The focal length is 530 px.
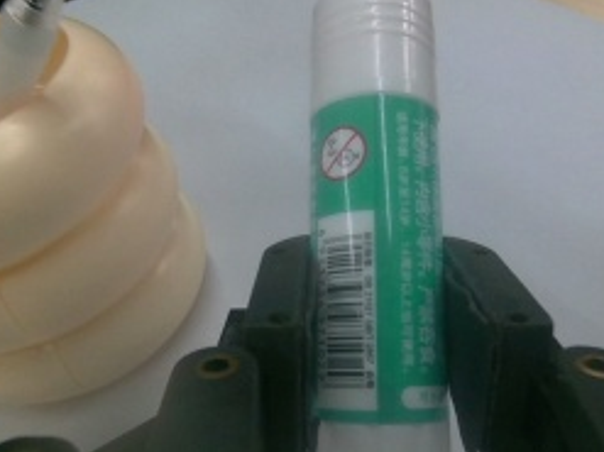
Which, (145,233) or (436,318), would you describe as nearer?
(436,318)

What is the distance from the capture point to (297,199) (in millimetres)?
239

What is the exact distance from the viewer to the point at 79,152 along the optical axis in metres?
0.14

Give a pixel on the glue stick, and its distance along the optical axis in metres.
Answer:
[377,250], 0.088 metres

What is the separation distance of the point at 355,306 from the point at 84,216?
9.2 cm

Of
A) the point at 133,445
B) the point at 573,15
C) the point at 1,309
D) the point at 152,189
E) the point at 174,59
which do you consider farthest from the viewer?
the point at 174,59

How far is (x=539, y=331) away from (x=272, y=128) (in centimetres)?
22.3

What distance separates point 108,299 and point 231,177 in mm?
107

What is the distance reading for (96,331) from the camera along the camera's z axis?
168 mm

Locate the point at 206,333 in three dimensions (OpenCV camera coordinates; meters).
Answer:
(-0.035, 0.040, 0.197)

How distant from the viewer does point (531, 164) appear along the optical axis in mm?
229

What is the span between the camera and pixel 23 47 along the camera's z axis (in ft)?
0.42

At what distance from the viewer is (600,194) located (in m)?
0.21

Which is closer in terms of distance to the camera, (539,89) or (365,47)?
(365,47)

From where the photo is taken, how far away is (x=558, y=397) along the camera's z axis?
64 mm

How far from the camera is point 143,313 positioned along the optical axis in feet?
0.58

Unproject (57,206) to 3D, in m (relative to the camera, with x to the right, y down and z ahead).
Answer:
(-0.061, -0.005, 0.136)

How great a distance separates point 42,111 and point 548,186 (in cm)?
18.7
